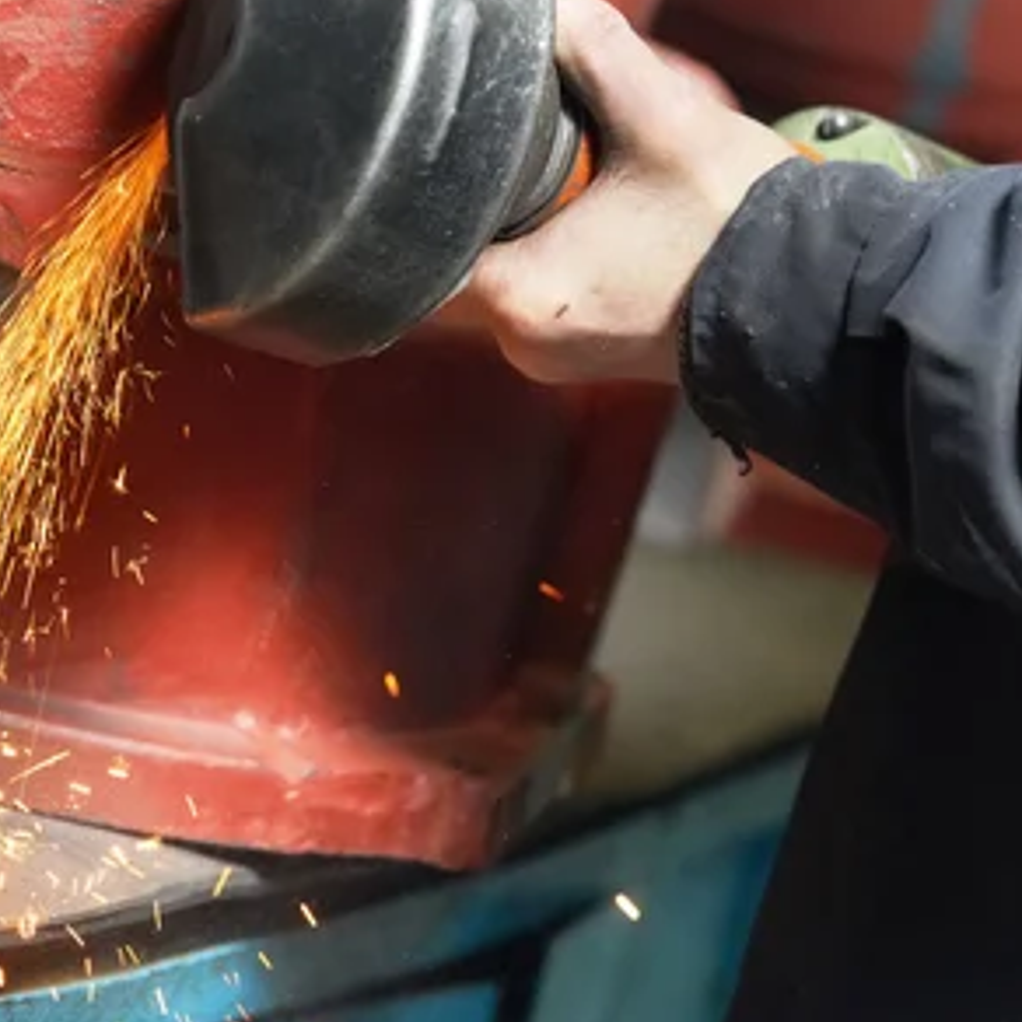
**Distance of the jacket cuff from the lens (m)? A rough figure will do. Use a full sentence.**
Measured from the camera, the jacket cuff is 1.4 meters away.

